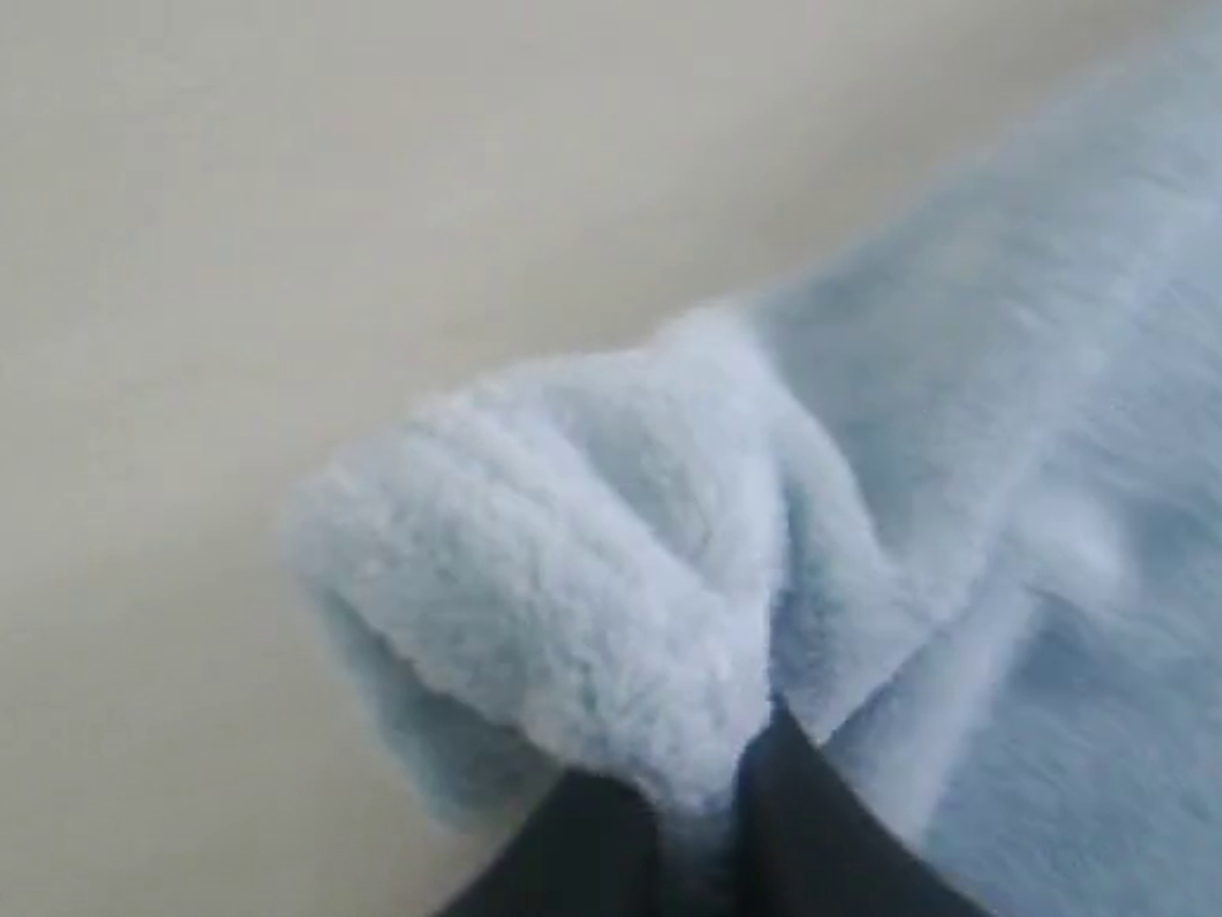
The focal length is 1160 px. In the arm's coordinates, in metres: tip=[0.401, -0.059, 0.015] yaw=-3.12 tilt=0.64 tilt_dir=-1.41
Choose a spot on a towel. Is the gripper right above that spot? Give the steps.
Towel: at (579, 595)
Where the gripper would land: (725, 829)
Error right in the picture ≈ -0.011 m
Error up in the picture ≈ 0.021 m
Picture right, in the arm's axes = (cos(yaw), sin(yaw)) = (cos(-3.12), sin(-3.12)) = (-1.000, -0.022)
Picture up, in the arm's axes = (-sin(yaw), cos(yaw)) = (0.022, -1.000)
Move = error right × picture right + error up × picture up = -0.011 × (-1.000, -0.022) + 0.021 × (0.022, -1.000) = (0.011, -0.021) m
New position = tip + move = (0.401, -0.059) + (0.011, -0.021) = (0.412, -0.080) m
Length of the move = √(0.011² + (-0.021)²) = 0.024 m
Lined up (within 0.02 m)? 0.024 ≥ 0.02, so no
